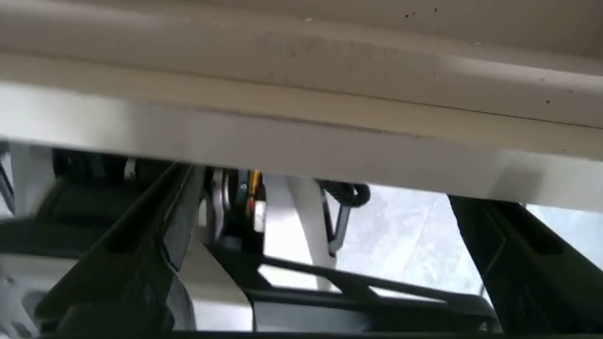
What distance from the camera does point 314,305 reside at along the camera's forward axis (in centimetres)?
25.2

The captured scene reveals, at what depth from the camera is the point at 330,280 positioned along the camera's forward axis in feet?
0.898

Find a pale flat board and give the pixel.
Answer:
(301, 94)

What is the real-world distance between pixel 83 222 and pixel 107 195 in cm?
5.0

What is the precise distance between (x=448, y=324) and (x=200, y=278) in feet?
0.685

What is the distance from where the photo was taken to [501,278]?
8.7 cm

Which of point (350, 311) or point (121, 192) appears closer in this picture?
point (350, 311)

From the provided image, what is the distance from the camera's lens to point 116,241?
0.261 feet

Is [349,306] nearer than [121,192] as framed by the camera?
Yes

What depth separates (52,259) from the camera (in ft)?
0.834

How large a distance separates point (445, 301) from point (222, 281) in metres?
0.191

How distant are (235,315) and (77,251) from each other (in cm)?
14.8

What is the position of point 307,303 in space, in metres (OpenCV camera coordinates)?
(0.006, 0.111, 0.252)

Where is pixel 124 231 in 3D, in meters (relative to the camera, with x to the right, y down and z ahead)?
(-0.047, 0.017, 0.082)

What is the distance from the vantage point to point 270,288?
257mm

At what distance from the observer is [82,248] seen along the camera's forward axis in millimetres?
270

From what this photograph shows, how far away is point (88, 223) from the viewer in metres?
0.313

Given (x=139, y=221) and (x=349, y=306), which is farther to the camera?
(x=349, y=306)
